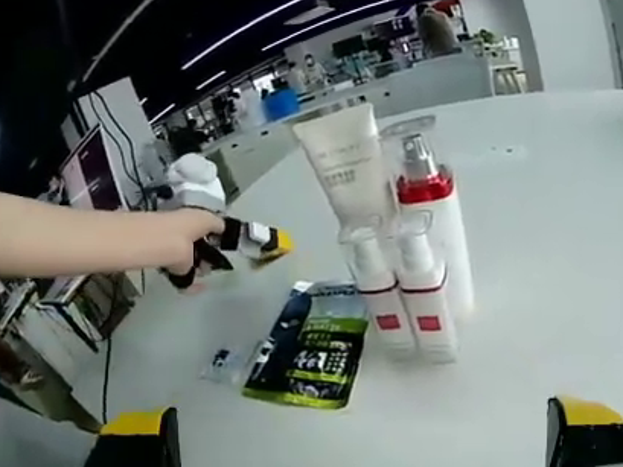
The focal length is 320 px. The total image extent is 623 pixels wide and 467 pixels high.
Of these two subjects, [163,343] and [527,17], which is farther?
[527,17]

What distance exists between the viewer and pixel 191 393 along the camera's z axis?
308 mm

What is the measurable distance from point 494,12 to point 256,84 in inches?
167.56

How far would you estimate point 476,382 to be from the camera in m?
0.189

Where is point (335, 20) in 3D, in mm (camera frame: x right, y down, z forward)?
(262, -3729, 4684)

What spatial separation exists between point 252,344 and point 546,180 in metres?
0.449

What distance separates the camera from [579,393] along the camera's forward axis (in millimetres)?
137

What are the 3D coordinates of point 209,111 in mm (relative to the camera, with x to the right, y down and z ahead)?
(-1736, -2024, 4882)

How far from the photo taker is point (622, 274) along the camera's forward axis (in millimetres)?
186

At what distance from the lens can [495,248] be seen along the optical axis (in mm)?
299

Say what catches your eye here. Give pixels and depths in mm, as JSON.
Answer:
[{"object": "green sachet", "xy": [311, 346], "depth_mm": 291}, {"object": "upright bottles", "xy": [408, 259], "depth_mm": 179}]

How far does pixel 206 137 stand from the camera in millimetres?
3846

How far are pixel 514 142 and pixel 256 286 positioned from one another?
0.534 metres

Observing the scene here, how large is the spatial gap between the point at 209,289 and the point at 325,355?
0.289 m

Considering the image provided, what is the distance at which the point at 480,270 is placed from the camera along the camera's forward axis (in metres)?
0.284

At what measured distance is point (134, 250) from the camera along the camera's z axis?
0.886ft

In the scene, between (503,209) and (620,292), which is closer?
(620,292)

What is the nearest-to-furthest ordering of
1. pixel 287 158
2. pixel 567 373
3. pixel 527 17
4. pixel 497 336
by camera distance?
pixel 567 373
pixel 497 336
pixel 287 158
pixel 527 17
